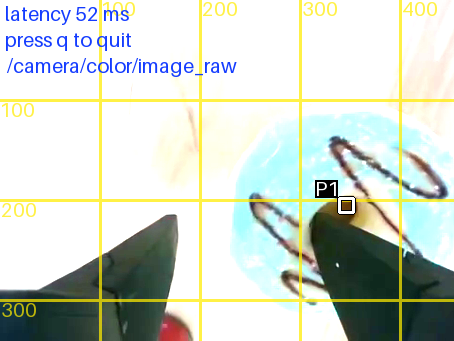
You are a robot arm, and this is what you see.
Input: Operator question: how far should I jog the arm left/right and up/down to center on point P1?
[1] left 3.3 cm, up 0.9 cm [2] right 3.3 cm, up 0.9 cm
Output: [2] right 3.3 cm, up 0.9 cm
